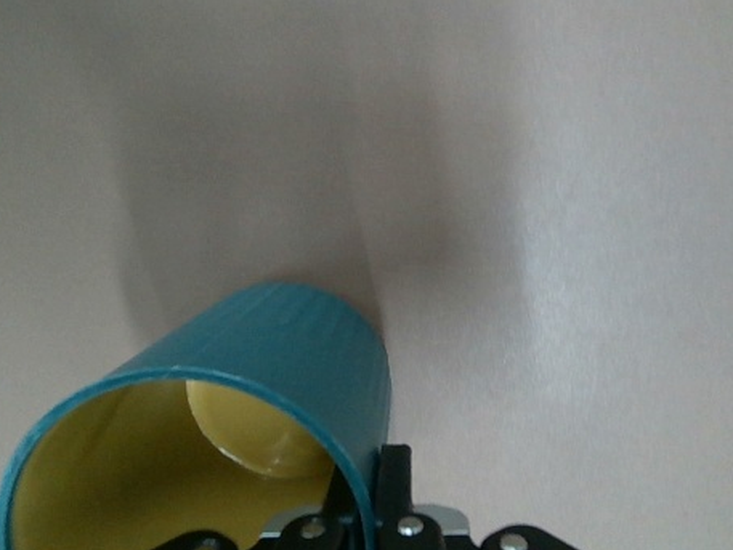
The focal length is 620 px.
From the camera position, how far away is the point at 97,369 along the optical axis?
22.8 cm

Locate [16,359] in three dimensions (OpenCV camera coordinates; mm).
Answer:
(-124, 30, 231)

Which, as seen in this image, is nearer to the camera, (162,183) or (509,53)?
(509,53)

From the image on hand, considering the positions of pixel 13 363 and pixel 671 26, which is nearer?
pixel 671 26

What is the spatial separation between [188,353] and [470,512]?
0.133 m

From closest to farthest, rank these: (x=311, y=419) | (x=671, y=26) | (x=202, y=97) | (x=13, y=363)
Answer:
(x=311, y=419) < (x=671, y=26) < (x=202, y=97) < (x=13, y=363)

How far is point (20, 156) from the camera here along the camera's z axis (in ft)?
0.706

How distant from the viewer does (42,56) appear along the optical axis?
0.207 m

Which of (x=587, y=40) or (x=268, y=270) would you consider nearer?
(x=587, y=40)

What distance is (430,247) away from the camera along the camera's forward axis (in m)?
0.204

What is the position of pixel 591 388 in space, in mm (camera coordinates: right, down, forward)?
(77, 39, 208)

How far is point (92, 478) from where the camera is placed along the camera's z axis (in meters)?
0.164

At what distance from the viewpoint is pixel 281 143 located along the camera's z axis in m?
0.203

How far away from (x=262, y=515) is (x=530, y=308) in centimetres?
10.7

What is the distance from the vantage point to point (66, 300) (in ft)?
0.734

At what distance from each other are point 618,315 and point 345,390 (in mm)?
103

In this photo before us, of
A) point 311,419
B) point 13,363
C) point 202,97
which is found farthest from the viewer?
point 13,363

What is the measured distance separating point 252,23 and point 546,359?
146 mm

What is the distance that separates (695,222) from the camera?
7.56 inches

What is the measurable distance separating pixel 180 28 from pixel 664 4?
152mm

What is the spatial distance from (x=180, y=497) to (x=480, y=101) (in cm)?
15.0

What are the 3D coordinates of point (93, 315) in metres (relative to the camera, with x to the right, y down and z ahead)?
(-0.094, 0.014, 0.224)

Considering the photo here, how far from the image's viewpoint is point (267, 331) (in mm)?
156
